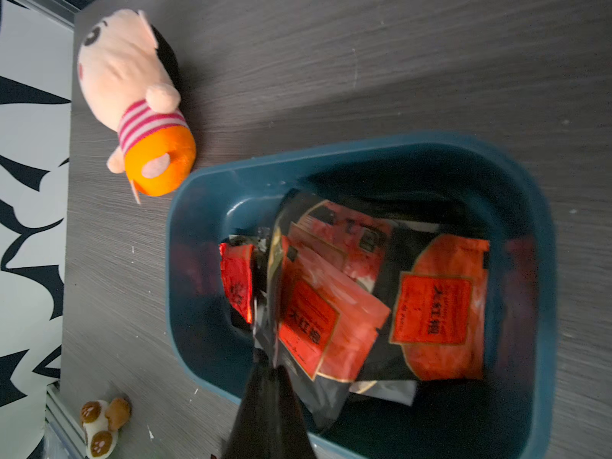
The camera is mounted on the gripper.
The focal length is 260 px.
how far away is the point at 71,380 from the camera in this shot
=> Roughly 470 mm.
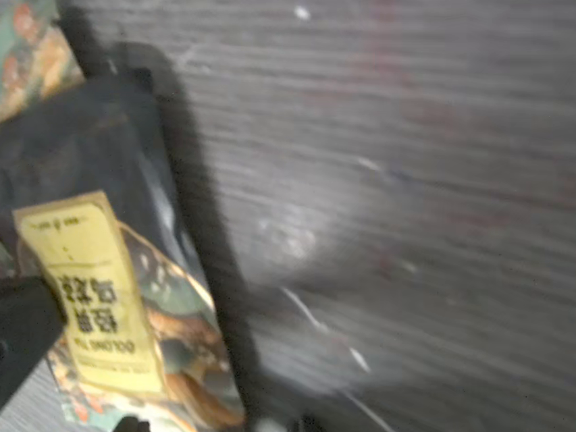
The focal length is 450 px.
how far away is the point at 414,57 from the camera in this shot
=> Roughly 67 mm.
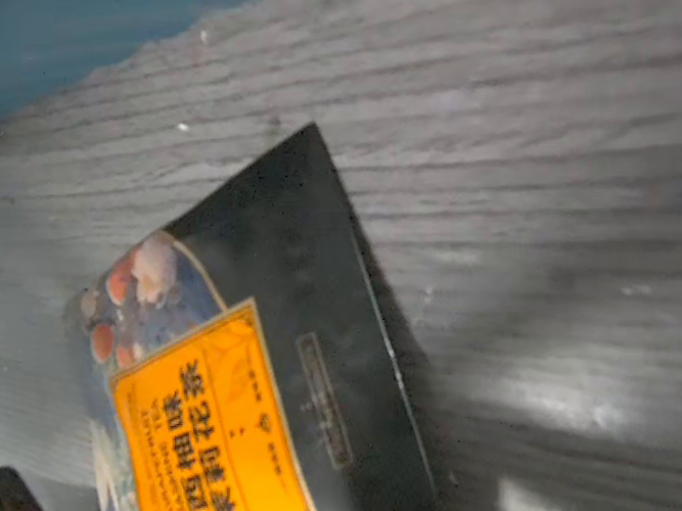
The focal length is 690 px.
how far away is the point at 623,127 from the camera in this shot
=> Roughly 80 mm.
